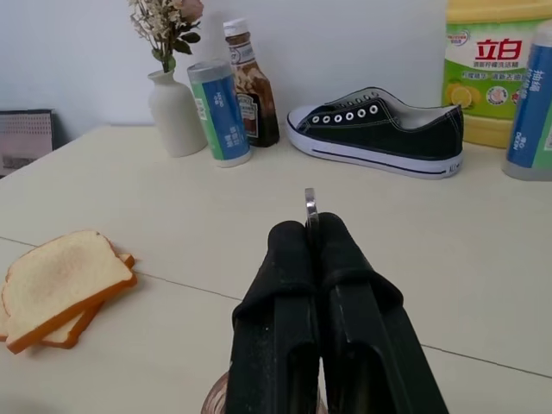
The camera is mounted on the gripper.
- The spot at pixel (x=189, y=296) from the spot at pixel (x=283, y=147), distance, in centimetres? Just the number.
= 31.2
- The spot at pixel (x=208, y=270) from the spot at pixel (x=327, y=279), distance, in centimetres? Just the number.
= 29.1
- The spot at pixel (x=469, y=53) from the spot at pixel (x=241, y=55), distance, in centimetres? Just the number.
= 30.1
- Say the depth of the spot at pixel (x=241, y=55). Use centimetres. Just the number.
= 50.3
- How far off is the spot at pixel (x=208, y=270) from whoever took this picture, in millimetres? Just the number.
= 345
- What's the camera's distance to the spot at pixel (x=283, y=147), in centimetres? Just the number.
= 55.4
